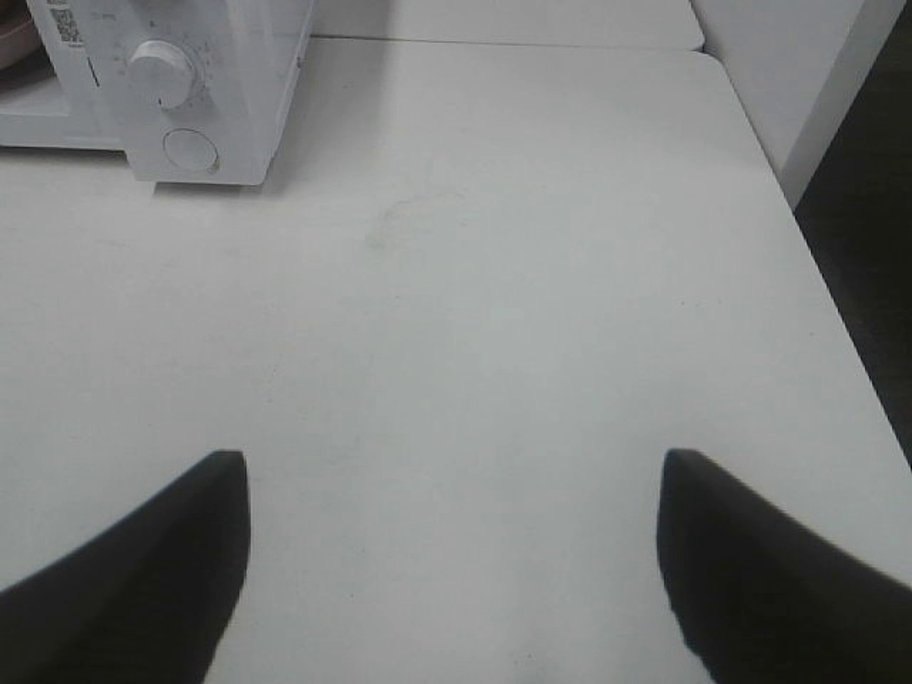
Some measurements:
The separation between the fingertips and the round button near (191, 150) measures 44 cm.
